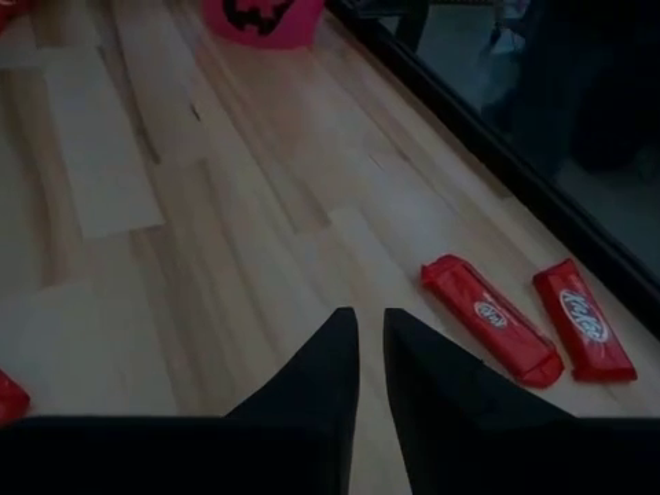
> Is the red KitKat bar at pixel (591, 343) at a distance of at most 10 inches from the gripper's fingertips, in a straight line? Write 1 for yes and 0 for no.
1
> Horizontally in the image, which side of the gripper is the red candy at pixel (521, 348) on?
Right
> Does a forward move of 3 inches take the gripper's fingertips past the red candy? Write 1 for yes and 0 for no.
0
